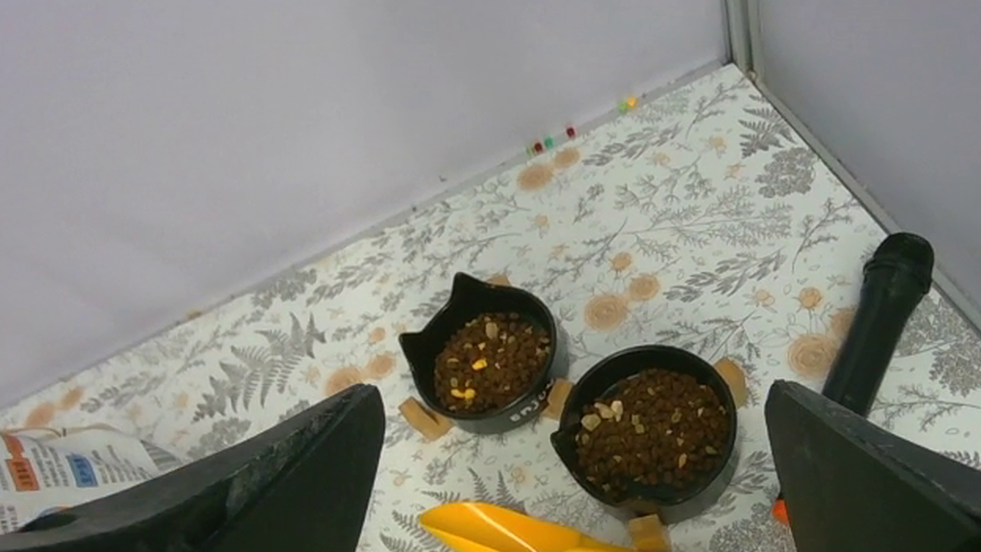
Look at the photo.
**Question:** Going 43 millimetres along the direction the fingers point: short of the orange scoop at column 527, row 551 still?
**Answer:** yes

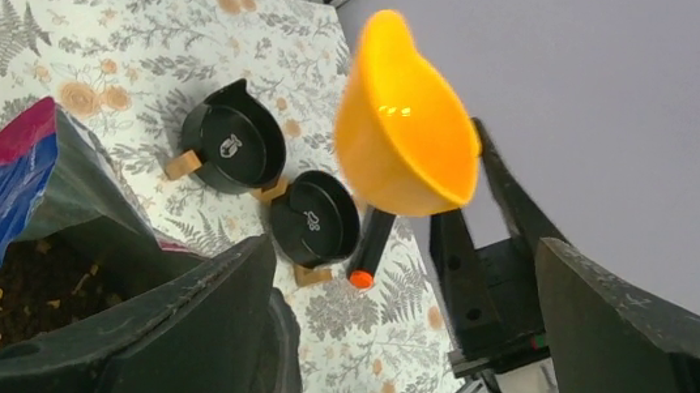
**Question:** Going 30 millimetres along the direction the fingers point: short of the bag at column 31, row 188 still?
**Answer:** yes

